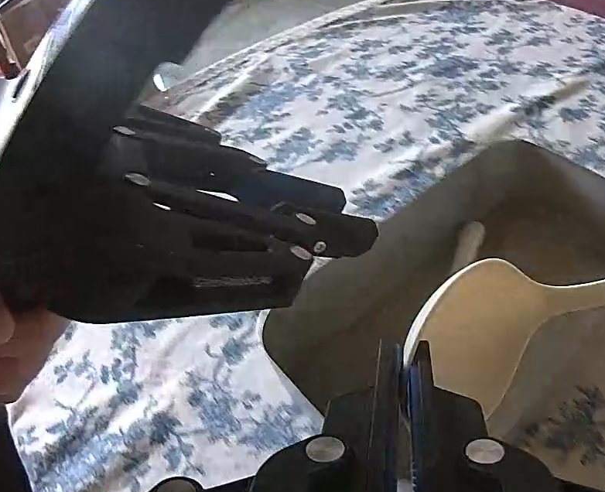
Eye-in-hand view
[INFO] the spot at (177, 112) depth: 20.3 inches
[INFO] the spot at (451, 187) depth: 10.8 inches
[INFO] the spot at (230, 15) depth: 29.6 inches
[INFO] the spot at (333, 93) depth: 18.5 inches
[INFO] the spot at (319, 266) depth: 9.3 inches
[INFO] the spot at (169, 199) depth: 5.4 inches
